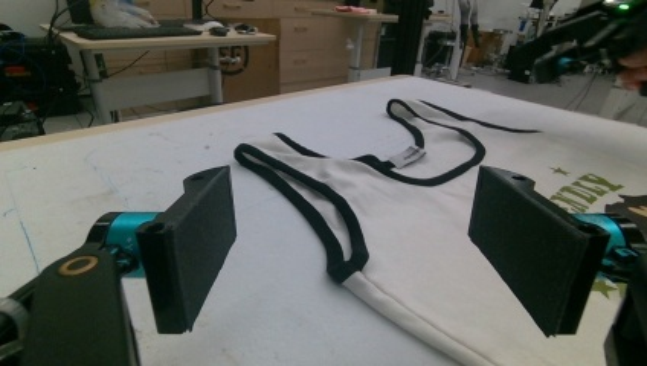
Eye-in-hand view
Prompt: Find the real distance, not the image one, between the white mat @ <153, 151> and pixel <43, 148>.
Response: 0.094 m

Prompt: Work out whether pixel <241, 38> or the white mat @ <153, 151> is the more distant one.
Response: pixel <241, 38>

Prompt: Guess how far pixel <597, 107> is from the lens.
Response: 2.656 m

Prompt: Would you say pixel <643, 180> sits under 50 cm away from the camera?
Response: yep

